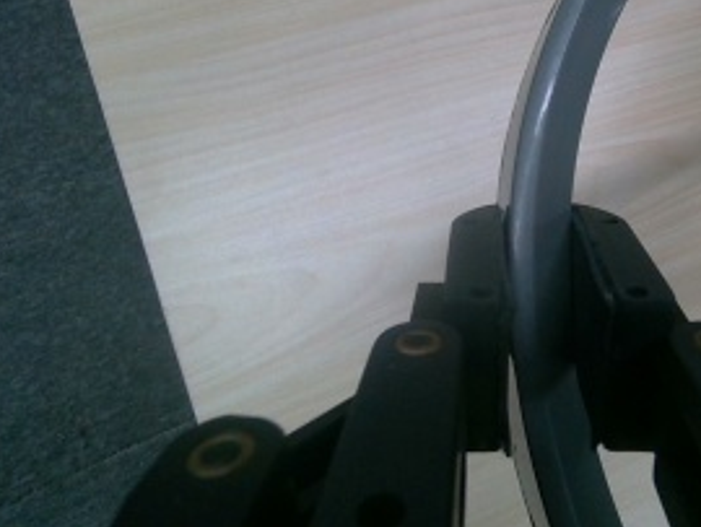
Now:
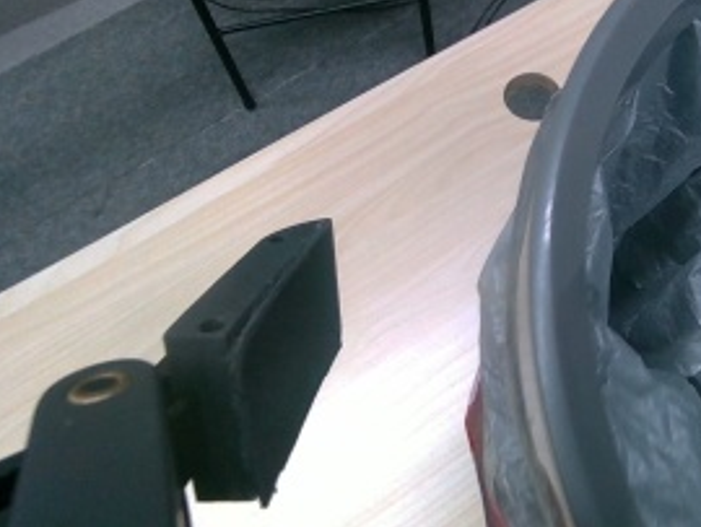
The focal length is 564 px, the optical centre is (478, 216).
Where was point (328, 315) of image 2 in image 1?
on the gripper
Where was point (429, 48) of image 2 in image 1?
out of view
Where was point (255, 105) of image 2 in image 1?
out of view
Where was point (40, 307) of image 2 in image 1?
out of view
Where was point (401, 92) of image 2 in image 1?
out of view
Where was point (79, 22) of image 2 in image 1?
out of view
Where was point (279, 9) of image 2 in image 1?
out of view
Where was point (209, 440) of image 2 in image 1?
on the gripper
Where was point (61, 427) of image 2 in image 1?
on the gripper
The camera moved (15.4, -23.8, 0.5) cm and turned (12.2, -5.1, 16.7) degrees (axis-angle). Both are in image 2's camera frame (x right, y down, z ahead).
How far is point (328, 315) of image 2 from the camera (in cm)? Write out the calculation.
In image 1: it moves with the camera, so can't triangulate
Depth by eye ~ 9.0 cm
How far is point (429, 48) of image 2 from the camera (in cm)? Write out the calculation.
In image 1: out of view, so can't triangulate
Depth by eye ~ 126.3 cm
